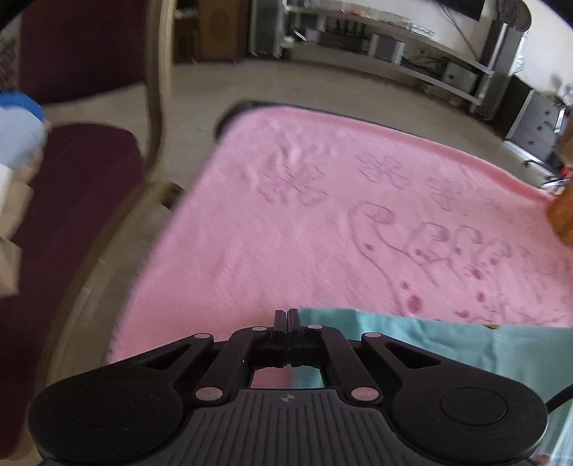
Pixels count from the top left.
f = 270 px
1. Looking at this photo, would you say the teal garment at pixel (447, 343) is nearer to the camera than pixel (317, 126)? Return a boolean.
true
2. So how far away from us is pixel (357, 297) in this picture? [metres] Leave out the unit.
0.190
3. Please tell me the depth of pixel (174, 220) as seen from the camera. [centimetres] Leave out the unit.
21.5
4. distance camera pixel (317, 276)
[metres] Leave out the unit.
0.198
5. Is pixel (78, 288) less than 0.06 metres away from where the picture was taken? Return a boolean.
false
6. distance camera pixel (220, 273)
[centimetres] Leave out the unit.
19.1
